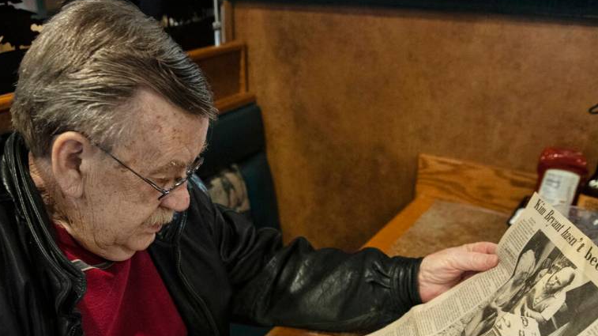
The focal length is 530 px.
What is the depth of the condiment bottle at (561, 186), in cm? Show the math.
Opposite edges: (566, 149), (566, 215)
True size ≈ 18.8 cm
Size in pixels = 215 - 149 = 66 px
Distance = focal length × true size / size in pixels = 530 × 18.8 / 66 = 151.0 cm
